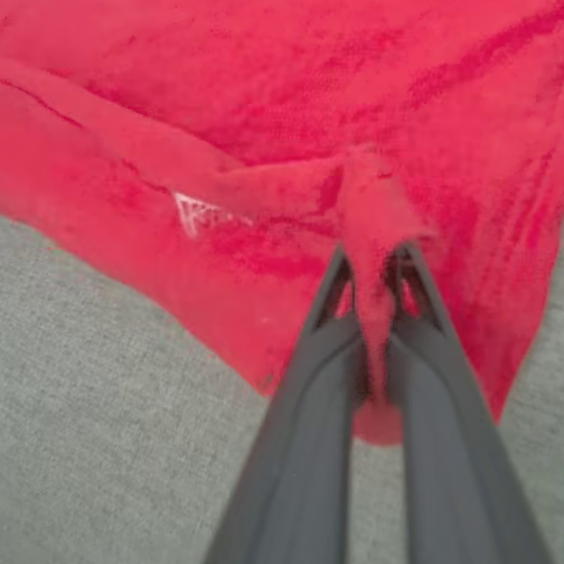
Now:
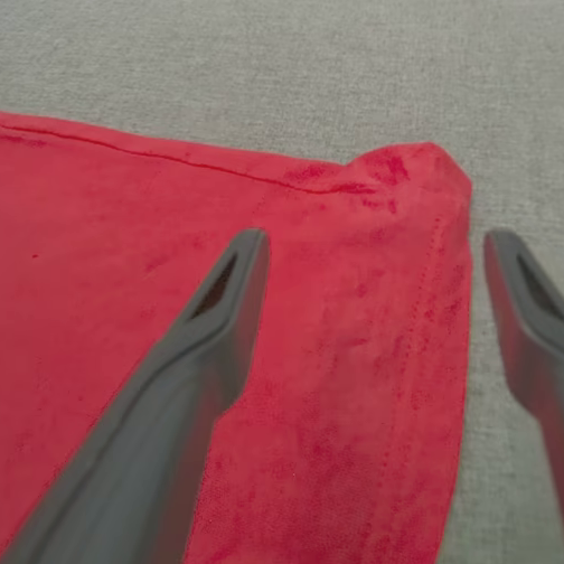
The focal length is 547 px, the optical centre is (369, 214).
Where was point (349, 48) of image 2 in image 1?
out of view
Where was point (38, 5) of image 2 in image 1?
out of view
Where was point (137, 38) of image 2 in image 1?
out of view
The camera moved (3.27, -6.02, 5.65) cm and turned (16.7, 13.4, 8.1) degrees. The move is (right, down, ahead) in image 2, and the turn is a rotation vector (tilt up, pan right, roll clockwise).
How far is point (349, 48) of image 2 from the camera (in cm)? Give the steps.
Same point in image 1: out of view, so can't triangulate
Depth by eye ≈ 25.7 cm
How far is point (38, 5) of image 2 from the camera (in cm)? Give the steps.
Same point in image 1: out of view, so can't triangulate
Depth by eye ≈ 30.0 cm
